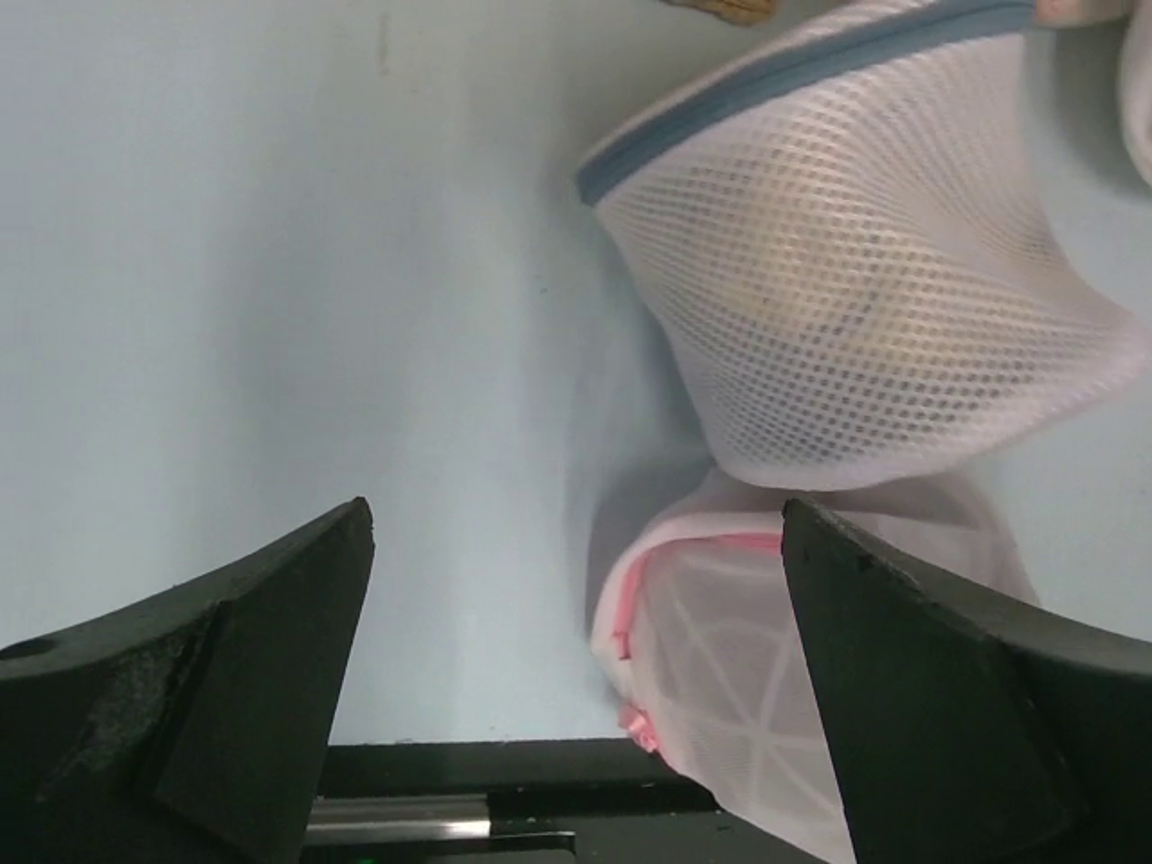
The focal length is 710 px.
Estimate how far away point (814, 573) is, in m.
0.13
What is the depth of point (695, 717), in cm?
29.5
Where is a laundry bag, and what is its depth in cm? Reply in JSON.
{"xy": [821, 215], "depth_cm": 19.3}
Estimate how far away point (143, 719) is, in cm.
7.2
